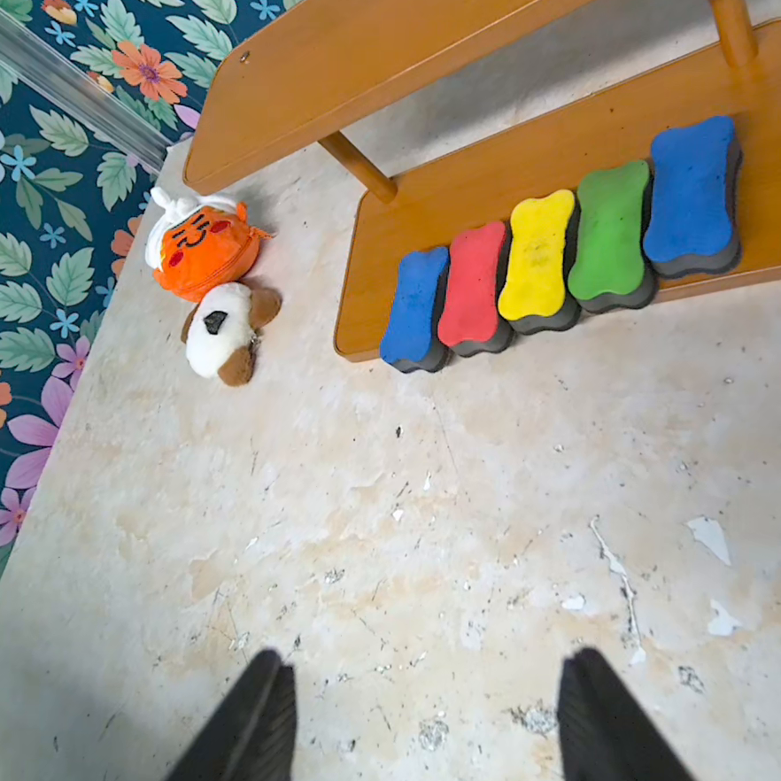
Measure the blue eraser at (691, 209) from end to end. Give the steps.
Physical size ≈ 6.8 cm
Endpoints: (691, 274), (692, 126)
Size in pixels = √((692 − 691)² + (274 − 126)²) = 148 px
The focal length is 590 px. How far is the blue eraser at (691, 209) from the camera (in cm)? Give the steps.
Distance from the camera = focal length × physical size ÷ size in pixels = 590 × 6.8 ÷ 148 = 27.1 cm
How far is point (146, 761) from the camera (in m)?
0.378
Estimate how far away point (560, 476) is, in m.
0.285
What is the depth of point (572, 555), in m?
0.268
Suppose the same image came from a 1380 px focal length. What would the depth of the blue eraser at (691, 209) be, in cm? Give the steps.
Distance from the camera = focal length × physical size ÷ size in pixels = 1380 × 6.8 ÷ 148 = 63.4 cm
